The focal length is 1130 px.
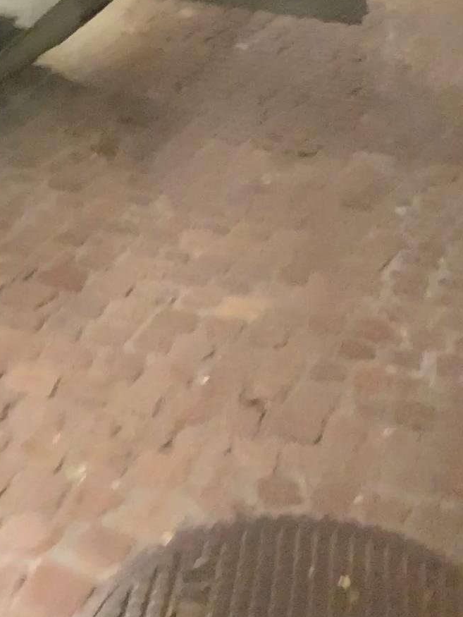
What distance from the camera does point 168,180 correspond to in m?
3.22

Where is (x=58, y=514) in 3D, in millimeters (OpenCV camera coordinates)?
(-282, 334, 1898)

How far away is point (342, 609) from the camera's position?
177 centimetres

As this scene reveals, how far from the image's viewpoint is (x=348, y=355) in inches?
96.7

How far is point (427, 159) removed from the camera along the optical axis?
144 inches

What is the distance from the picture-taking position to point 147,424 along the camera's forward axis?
2.15m

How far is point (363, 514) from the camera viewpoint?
77.8 inches

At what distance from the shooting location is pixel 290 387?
2.32 m

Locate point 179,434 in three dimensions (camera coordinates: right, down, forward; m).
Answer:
(-0.10, 0.23, 2.13)

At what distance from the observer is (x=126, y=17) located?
472cm

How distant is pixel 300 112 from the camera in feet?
12.9

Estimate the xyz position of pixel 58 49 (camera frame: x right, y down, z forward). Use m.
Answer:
(-0.65, -0.97, 4.20)
